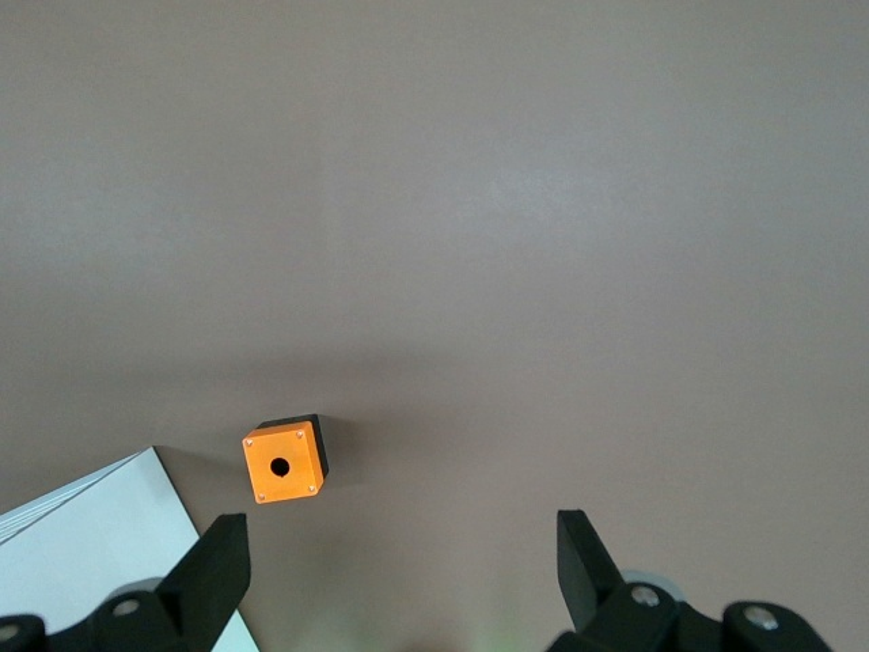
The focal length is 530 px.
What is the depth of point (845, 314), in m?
0.615
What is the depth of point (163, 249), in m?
0.618
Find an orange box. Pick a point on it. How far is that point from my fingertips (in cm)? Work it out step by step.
Where the fingertips would meet: at (403, 519), depth ≈ 16.4 cm
Orange box: at (285, 454), depth ≈ 57.9 cm
Ahead = object depth − fingertip depth = 57.9 − 16.4 = 41.5 cm
Right of the fingertips ≈ -15.7 cm
Down from the fingertips ≈ 8.0 cm
Distance = √(ahead² + right² + down²) = √(41.5² + (-15.7)² + 8.0²) = 45.1 cm
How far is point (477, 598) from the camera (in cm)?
67.1
